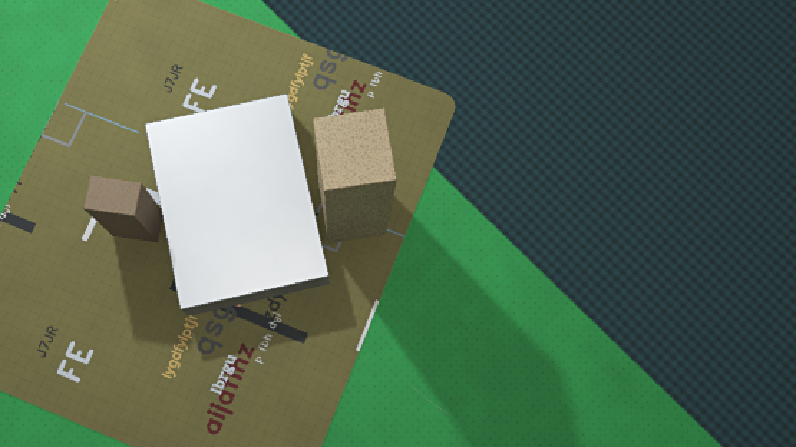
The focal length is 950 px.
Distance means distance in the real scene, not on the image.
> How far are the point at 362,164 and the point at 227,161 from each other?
Approx. 0.240 metres.
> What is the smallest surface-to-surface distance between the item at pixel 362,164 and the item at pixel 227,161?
Approx. 0.009 metres.
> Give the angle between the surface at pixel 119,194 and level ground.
Approx. 0°.
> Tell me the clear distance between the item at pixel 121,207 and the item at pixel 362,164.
Approx. 0.185 metres.
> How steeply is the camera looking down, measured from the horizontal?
Approx. 76°.
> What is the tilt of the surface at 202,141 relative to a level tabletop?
Approx. 0°.
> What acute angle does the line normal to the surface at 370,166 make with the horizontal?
Approx. 90°.
